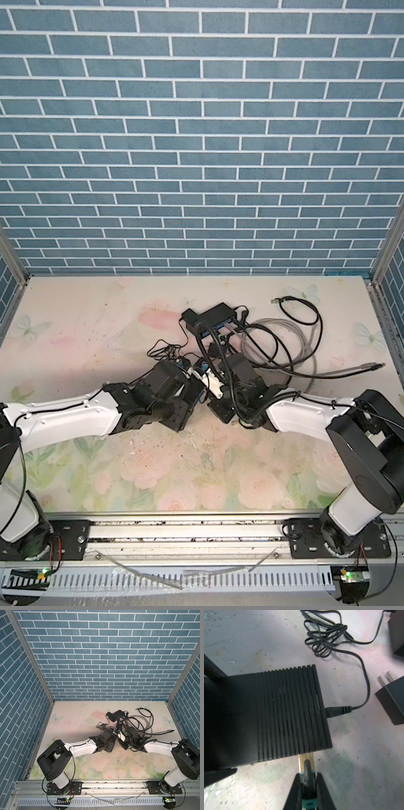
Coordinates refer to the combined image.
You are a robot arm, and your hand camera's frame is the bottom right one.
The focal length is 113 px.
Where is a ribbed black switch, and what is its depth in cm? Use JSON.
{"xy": [291, 714], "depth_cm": 8.3}
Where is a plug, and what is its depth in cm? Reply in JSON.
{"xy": [305, 760], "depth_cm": 7.9}
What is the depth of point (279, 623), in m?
0.18
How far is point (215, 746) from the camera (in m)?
0.07
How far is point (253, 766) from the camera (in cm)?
12.9
